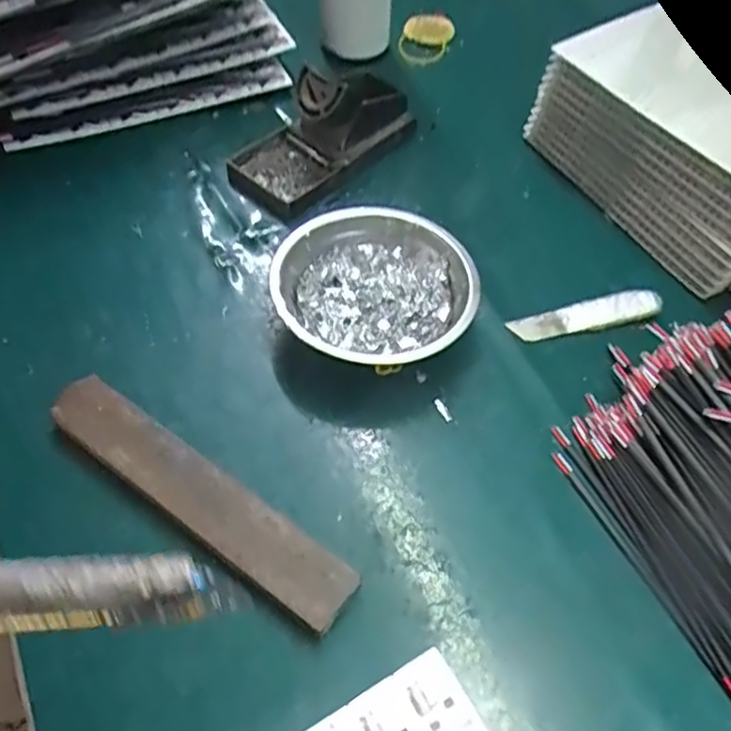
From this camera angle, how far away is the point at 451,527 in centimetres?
37.0

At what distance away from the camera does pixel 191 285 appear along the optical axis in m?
0.451

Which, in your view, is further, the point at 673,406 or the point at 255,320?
the point at 255,320

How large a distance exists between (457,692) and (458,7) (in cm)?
60.2

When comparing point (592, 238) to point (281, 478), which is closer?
point (281, 478)

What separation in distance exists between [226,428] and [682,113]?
0.370 meters

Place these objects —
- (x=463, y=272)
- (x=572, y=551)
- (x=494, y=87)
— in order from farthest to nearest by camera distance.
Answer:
(x=494, y=87) → (x=463, y=272) → (x=572, y=551)

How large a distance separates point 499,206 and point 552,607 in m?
0.296

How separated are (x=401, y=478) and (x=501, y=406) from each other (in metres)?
0.081

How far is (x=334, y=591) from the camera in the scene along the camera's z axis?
0.332 m

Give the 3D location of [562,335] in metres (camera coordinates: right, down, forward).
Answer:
(0.132, -0.020, 0.443)

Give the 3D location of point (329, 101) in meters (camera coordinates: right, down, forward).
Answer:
(-0.026, -0.191, 0.480)

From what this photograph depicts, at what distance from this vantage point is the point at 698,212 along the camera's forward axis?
0.450 meters

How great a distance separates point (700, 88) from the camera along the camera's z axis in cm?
46.9

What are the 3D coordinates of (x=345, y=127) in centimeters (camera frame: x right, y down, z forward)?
(-1.5, -17.9, 49.8)

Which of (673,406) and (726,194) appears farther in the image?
(726,194)

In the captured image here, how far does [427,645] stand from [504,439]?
0.128 metres

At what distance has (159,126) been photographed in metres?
0.542

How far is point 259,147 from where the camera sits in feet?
1.703

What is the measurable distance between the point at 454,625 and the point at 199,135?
417mm

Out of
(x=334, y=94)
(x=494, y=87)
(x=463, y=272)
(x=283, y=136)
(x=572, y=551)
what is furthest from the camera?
(x=494, y=87)

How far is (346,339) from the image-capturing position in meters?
0.419

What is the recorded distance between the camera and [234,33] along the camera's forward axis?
0.556 m
